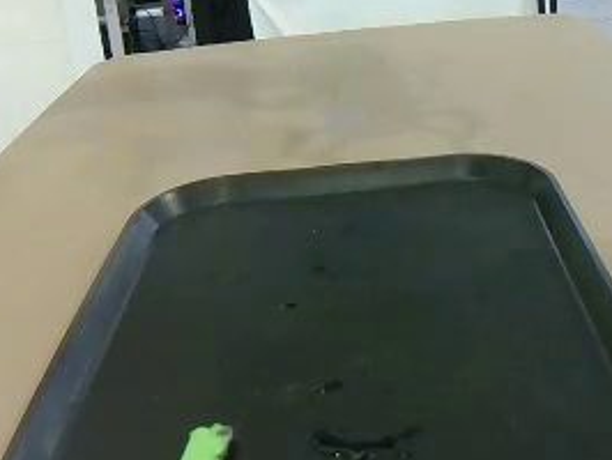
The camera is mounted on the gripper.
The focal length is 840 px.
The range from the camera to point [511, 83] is 65.5 cm.
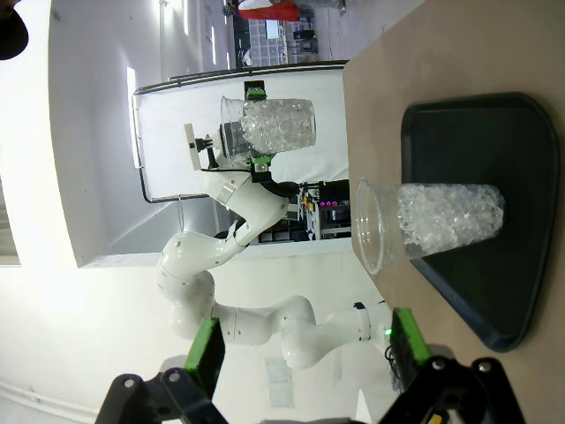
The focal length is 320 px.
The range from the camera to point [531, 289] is 24.6 cm.
